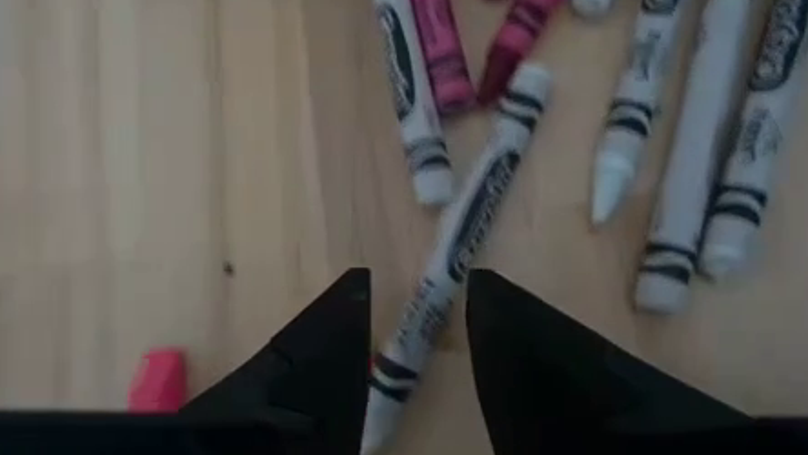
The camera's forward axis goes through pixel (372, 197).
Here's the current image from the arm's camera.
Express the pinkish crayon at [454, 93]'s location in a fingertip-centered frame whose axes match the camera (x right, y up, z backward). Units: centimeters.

(0.8, 4.1, -1.7)

